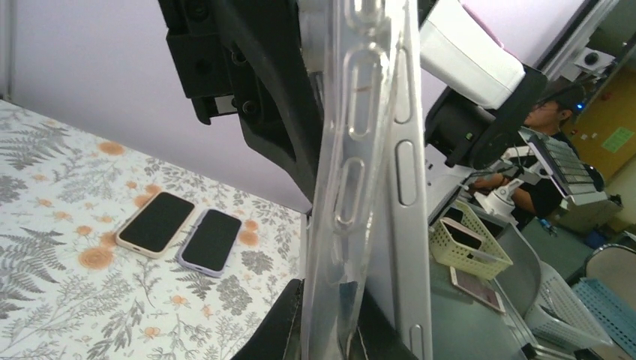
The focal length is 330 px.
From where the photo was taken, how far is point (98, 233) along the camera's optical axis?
494 mm

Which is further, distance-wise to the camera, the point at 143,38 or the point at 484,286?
the point at 484,286

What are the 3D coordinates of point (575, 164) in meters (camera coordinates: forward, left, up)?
(0.796, -0.636, 0.036)

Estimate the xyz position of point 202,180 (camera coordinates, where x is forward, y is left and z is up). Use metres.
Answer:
(0.714, 0.258, -0.003)

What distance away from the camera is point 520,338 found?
0.770 meters

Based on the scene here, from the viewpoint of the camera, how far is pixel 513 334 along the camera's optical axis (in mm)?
773

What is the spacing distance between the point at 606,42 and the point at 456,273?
605 mm

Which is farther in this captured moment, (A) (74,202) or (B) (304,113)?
(A) (74,202)

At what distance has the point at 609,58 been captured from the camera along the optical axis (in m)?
0.609

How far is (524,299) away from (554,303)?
26.6 cm

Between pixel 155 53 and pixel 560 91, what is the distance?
2.844 feet

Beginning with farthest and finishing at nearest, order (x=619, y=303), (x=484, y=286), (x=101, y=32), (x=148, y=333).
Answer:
(x=619, y=303), (x=484, y=286), (x=101, y=32), (x=148, y=333)

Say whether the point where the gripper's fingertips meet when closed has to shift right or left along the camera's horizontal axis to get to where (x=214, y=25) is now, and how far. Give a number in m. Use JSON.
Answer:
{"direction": "left", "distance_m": 0.041}

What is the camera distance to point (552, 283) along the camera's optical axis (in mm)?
1126

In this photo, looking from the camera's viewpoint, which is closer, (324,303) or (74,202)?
(324,303)

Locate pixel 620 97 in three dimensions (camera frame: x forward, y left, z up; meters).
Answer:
(4.150, -3.889, 1.047)

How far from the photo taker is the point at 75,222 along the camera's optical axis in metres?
0.489

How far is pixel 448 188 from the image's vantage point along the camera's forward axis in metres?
0.423

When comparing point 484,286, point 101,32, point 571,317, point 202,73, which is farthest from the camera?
point 571,317

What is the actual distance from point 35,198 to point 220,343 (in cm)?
36.1

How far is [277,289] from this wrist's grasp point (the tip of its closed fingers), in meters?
0.501

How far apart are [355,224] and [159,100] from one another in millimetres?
757

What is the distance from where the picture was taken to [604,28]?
2.099 feet

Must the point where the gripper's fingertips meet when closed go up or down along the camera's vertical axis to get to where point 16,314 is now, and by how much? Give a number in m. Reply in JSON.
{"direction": "down", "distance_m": 0.119}

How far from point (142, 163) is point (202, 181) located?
0.124 m

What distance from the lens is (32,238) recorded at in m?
0.440

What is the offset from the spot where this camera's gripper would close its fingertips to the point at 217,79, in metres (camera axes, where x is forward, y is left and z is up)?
(0.042, 0.045, 0.077)
